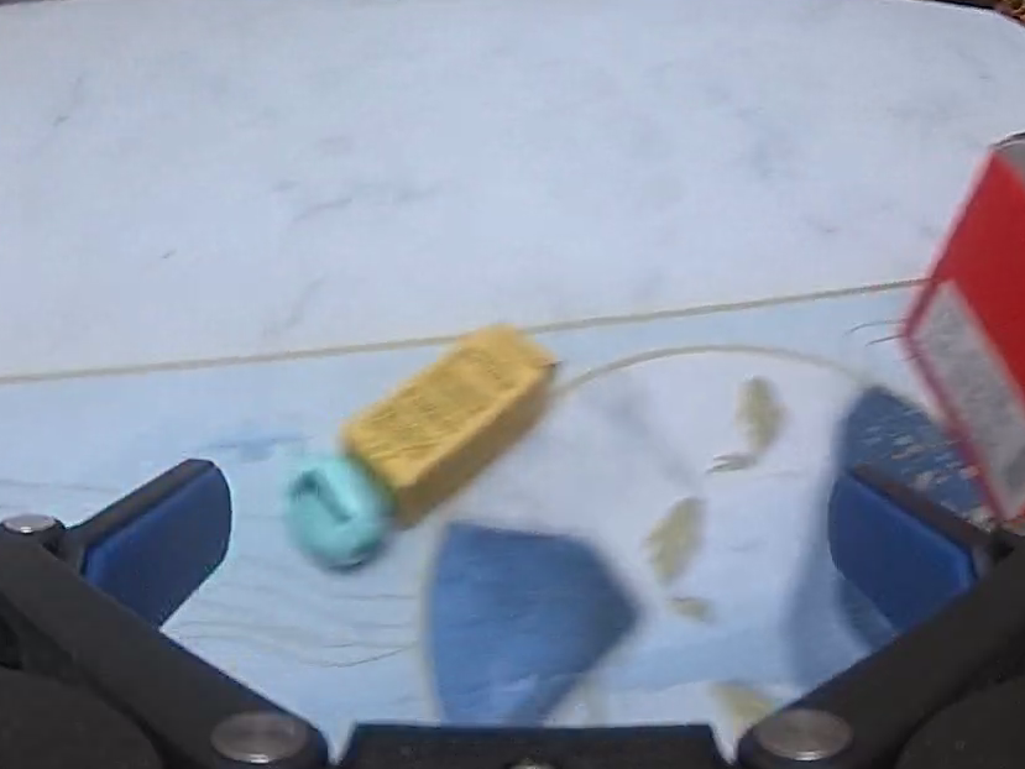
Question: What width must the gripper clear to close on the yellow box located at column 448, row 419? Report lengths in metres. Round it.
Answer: 0.04 m

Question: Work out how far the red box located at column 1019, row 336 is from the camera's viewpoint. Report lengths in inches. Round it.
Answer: 13 in

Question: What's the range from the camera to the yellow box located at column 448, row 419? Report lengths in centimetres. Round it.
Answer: 31 cm

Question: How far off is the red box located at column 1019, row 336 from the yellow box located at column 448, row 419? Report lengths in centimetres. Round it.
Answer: 22 cm

